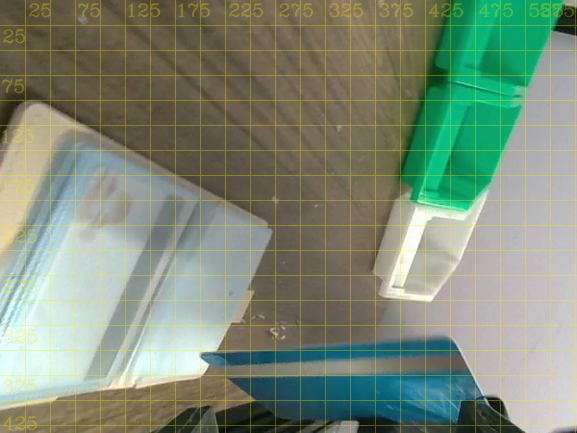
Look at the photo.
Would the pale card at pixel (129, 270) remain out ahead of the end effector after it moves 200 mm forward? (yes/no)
no
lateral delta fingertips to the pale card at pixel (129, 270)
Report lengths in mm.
left 84 mm
